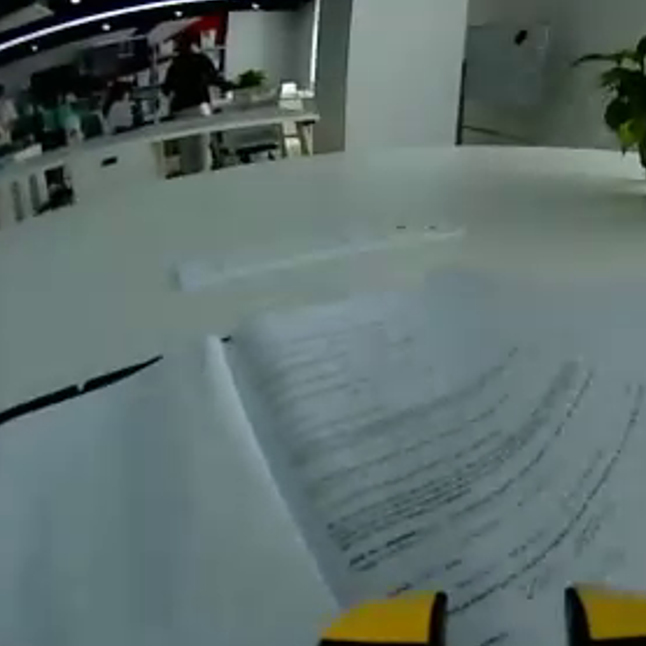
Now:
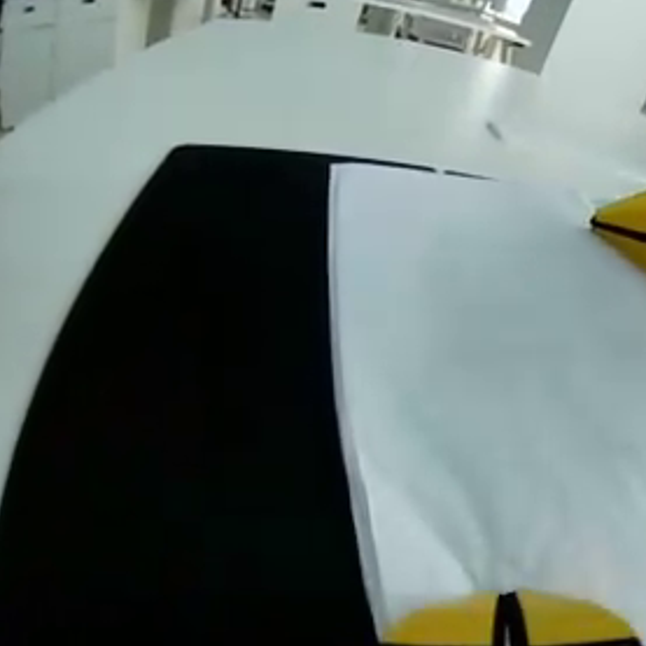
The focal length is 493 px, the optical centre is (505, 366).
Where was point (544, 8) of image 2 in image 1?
[328, 73]
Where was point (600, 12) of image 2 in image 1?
[380, 56]
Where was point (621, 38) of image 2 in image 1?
[410, 72]
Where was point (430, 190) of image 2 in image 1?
[54, 426]
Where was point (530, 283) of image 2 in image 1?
[103, 523]
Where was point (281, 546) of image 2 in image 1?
out of view
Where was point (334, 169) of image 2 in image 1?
out of view
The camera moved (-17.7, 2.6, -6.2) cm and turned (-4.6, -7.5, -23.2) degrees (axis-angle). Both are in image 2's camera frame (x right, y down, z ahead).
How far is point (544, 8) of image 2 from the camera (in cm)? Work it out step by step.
In image 1: (328, 73)
Lens distortion: too large to triangulate
Estimated depth ≈ 236.6 cm
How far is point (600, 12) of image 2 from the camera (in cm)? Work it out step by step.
In image 1: (380, 56)
Lens distortion: too large to triangulate
Estimated depth ≈ 222.7 cm
